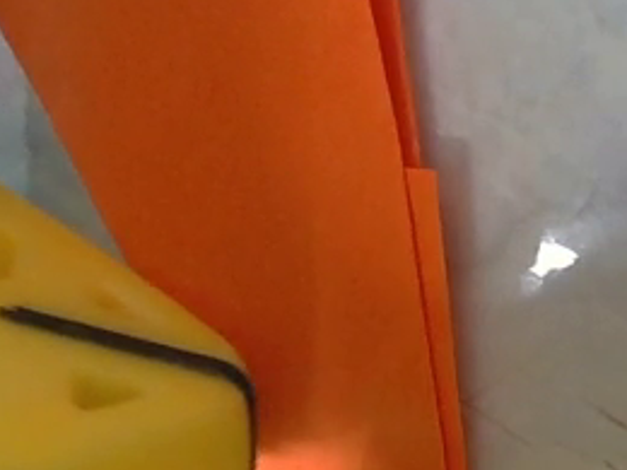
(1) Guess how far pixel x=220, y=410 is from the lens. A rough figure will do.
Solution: roughly 8 cm
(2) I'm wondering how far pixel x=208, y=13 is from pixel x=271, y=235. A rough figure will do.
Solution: roughly 2 cm
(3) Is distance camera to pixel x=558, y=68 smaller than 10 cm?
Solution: yes
